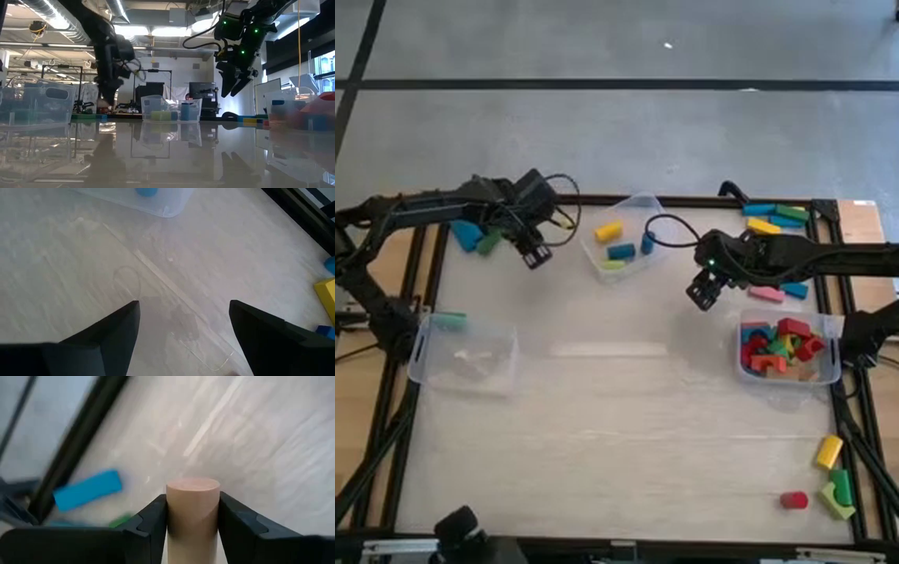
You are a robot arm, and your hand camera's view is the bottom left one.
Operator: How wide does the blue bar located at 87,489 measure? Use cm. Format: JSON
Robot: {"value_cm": 2.4}
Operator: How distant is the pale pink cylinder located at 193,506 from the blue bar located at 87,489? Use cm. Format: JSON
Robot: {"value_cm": 13.2}
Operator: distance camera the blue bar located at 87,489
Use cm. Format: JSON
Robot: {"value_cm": 17.5}
